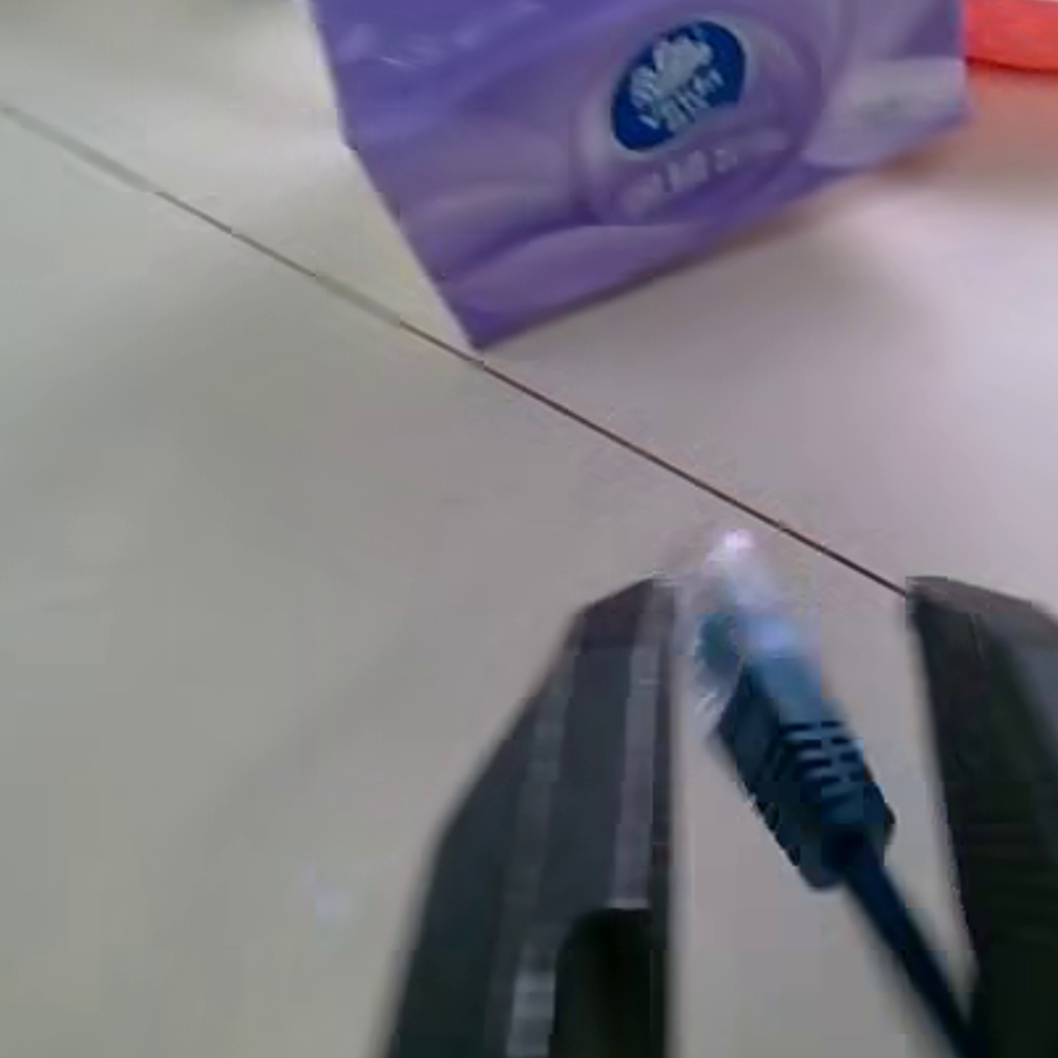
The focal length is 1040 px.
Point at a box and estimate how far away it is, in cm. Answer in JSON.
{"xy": [575, 109], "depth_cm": 21.5}
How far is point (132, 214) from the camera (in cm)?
30.2
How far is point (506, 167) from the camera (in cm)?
21.8
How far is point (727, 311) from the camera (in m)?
0.248
